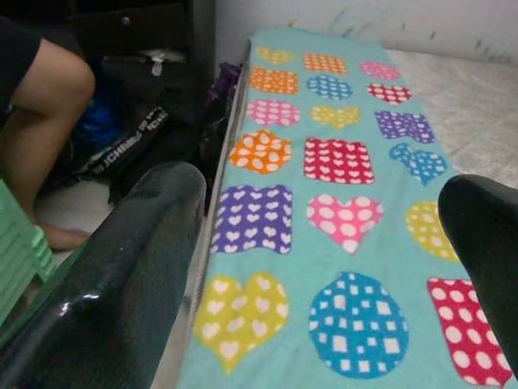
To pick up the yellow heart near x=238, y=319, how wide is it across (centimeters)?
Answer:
11.7 centimetres or so.
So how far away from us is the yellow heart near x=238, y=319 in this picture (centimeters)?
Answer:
I'd say 45.1 centimetres.
